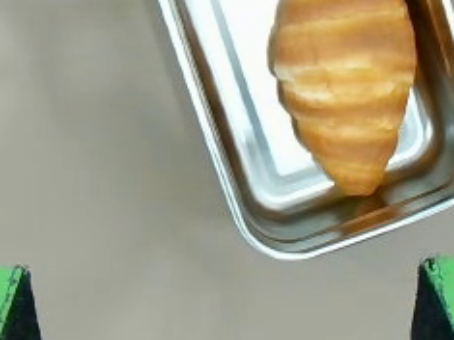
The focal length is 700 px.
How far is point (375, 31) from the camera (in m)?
0.32
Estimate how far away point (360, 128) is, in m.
0.33
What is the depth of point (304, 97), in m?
0.33
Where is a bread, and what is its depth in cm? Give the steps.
Location: (342, 53)
Edge pixels: (275, 73), (412, 30)
Size in pixels = sqrt((412 - 275)**2 + (73 - 30)**2) = 144 px
True size ~ 6.8 cm
Depth = focal length * true size / size in pixels = 700 * 6.8 / 144 = 33.1 cm
